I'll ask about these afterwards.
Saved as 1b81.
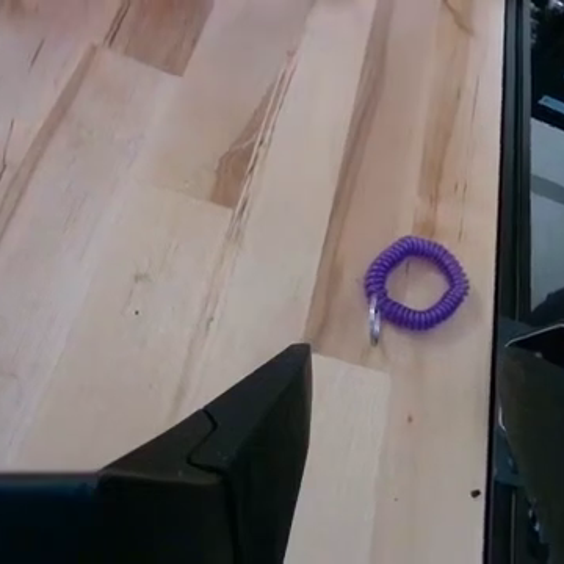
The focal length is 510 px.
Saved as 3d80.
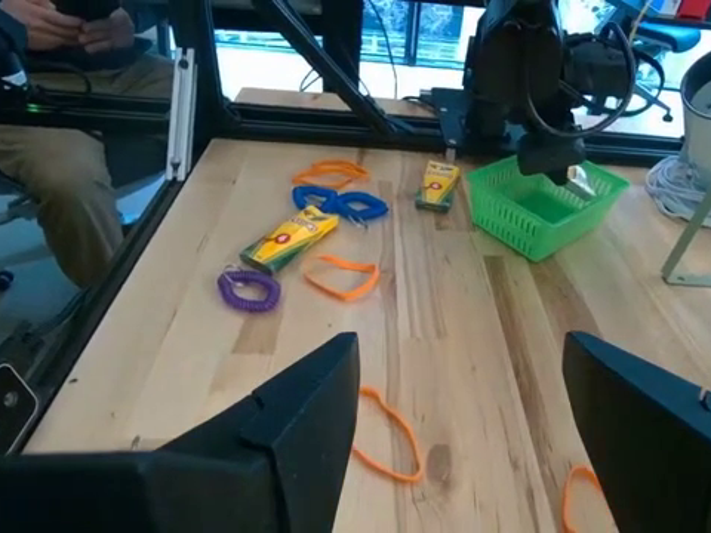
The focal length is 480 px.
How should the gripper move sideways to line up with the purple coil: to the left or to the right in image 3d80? left
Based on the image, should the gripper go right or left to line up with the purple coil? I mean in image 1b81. right
